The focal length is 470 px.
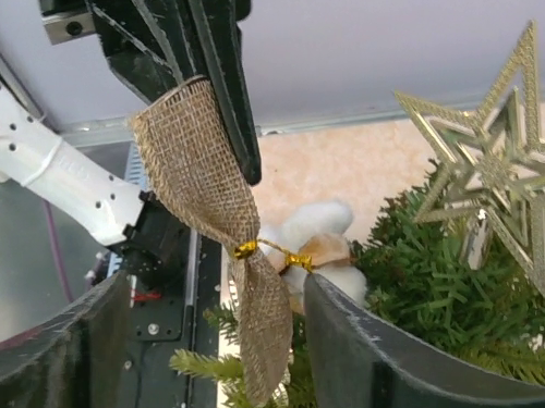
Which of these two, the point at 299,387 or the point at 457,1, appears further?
the point at 457,1

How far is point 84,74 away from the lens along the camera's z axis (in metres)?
0.745

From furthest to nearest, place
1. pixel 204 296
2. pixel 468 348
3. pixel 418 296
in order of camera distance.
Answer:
pixel 204 296 → pixel 418 296 → pixel 468 348

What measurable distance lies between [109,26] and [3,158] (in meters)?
0.331

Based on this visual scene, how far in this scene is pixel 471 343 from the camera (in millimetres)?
218

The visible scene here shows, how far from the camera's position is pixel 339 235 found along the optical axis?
0.740 feet

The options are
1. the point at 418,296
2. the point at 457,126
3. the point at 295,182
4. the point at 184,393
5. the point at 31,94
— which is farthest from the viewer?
the point at 31,94

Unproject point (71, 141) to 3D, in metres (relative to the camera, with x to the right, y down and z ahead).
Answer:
(-0.359, -0.111, 0.814)

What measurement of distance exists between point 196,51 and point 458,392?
102 millimetres

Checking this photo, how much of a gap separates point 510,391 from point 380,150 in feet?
2.203

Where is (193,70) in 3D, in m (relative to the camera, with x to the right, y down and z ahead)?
(-0.021, -0.036, 0.126)

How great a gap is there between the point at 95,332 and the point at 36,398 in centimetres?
3.2

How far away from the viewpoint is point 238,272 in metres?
0.139

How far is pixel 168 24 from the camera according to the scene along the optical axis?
123mm

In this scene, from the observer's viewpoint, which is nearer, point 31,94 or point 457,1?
point 457,1

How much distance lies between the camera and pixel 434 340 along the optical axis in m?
0.231

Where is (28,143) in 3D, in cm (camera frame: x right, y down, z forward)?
(-23.5, -5.9, 43.5)

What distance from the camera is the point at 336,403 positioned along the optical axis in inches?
4.13

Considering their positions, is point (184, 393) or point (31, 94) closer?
point (184, 393)

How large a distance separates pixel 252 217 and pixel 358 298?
0.327 ft

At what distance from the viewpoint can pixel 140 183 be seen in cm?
73.9

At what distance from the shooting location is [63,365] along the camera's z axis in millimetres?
80

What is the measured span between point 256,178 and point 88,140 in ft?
2.472
